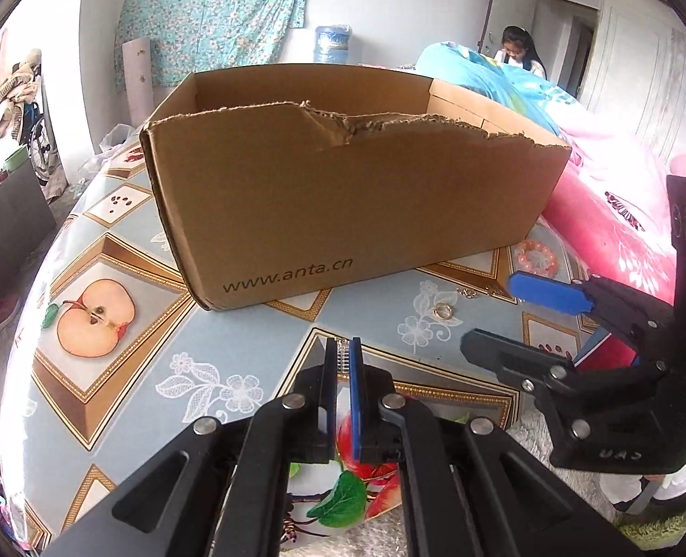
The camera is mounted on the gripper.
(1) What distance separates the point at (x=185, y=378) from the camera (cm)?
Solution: The estimated depth of the point at (x=185, y=378) from the camera is 13 cm.
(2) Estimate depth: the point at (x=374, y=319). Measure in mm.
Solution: The range from the camera to the point at (x=374, y=319) is 169 mm.
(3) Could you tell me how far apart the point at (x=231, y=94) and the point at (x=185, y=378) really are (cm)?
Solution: Measured point to point, the point at (x=231, y=94) and the point at (x=185, y=378) are 27 cm apart.
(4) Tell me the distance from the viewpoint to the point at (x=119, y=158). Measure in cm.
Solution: The camera is separated from the point at (x=119, y=158) by 29 cm.
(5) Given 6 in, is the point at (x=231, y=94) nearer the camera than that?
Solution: no
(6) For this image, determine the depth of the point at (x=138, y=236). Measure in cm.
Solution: From where the picture was taken, the point at (x=138, y=236) is about 19 cm away.
